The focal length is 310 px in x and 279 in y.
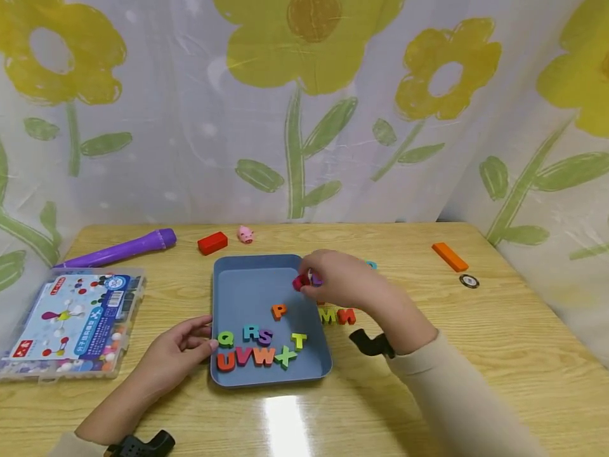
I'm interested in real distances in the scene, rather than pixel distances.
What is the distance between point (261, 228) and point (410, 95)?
1.441 feet

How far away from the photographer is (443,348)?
0.389 meters

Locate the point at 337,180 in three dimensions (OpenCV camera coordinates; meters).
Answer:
(0.074, -0.121, 0.711)

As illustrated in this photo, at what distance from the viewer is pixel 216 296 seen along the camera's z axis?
587 millimetres

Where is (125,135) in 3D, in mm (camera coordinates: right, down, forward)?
(-319, -183, 521)

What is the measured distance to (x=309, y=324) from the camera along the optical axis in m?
0.562

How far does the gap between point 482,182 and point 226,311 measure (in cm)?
71.3

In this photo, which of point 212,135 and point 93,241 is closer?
point 212,135

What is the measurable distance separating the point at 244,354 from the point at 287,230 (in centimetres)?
35.7

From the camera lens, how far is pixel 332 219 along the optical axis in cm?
82.0

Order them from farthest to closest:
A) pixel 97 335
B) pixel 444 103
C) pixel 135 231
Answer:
1. pixel 135 231
2. pixel 444 103
3. pixel 97 335

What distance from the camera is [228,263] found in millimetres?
655

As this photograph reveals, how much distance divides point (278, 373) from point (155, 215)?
46.3cm

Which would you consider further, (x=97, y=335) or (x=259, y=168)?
(x=259, y=168)

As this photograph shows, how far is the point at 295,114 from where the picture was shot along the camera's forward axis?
1.777ft

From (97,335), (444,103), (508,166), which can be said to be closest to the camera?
(97,335)

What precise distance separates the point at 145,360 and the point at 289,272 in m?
0.330

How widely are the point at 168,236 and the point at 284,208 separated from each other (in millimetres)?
275

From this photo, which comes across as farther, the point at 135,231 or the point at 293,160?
the point at 135,231

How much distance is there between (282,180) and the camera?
0.664 m

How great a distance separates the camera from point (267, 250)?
703mm

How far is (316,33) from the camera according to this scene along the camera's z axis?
452 mm

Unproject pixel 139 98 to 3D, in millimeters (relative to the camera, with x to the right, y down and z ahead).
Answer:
(-266, -233, 475)
